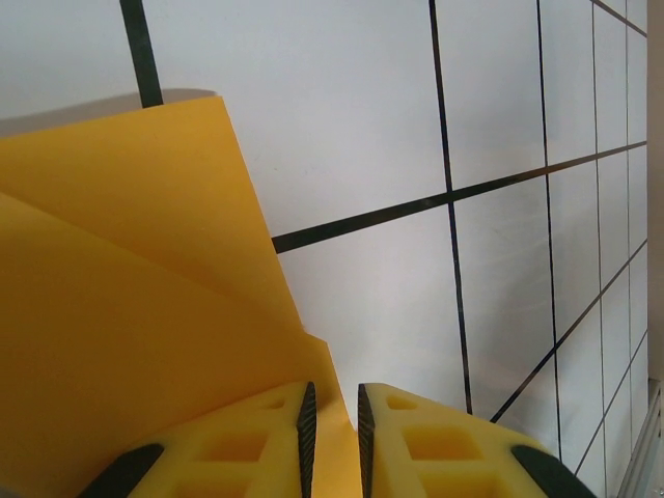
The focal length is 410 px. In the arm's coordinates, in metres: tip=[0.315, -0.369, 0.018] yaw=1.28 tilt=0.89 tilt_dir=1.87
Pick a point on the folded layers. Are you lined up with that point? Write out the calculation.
Folded layers: at (136, 292)
Going straight down, the gripper lands at: (312, 392)
Offset right in the image ≈ -0.042 m
Offset up in the image ≈ 0.027 m
Image right, in the arm's axes = (cos(yaw), sin(yaw)) = (cos(1.28), sin(1.28)) = (0.287, 0.958)
Image up, in the arm's axes = (-sin(yaw), cos(yaw)) = (-0.958, 0.287)
Move = offset right × image right + offset up × image up = -0.042 × (0.287, 0.958) + 0.027 × (-0.958, 0.287) = (-0.038, -0.032) m
New position = tip + move = (0.315, -0.369) + (-0.038, -0.032) = (0.277, -0.401) m
Distance to move = √((-0.038)² + (-0.032)²) = 0.050 m
Lined up (within 0.02 m)? 0.050 ≥ 0.02, so no
